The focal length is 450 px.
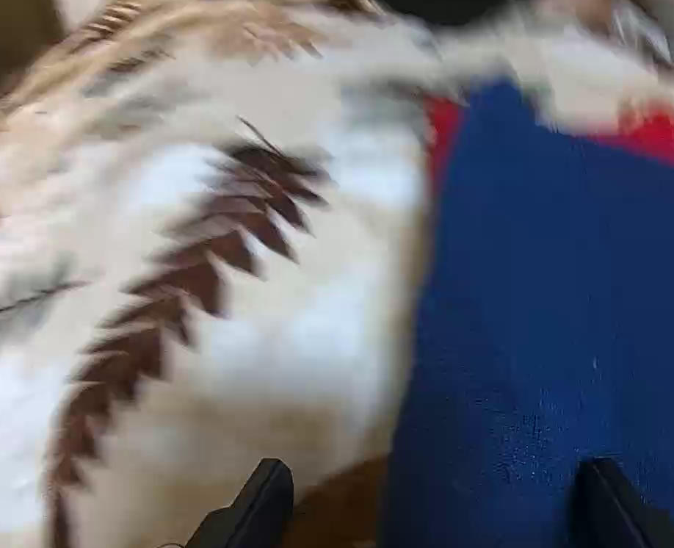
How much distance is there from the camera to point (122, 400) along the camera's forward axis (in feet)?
0.475

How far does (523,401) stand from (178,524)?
10.8 centimetres

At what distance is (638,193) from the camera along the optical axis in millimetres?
160

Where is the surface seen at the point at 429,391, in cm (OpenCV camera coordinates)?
(2.5, 3.2, 11.7)

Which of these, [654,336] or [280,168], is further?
[280,168]

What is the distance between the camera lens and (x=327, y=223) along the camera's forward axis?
19.8cm

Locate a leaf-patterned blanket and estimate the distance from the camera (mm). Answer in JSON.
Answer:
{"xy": [156, 280], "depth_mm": 179}

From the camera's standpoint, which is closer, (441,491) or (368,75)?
(441,491)

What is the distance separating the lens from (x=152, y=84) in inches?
14.16

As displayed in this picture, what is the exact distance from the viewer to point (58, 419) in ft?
0.463

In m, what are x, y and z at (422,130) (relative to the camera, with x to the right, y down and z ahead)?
(0.045, -0.081, 0.242)

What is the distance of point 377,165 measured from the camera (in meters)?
0.221

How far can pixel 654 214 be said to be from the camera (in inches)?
5.96

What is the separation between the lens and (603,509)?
0.079m

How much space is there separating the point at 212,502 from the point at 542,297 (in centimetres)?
12.0

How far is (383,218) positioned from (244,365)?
0.288 feet

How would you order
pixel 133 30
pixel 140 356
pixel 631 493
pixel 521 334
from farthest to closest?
pixel 133 30, pixel 140 356, pixel 521 334, pixel 631 493

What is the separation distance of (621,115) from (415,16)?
0.752 ft
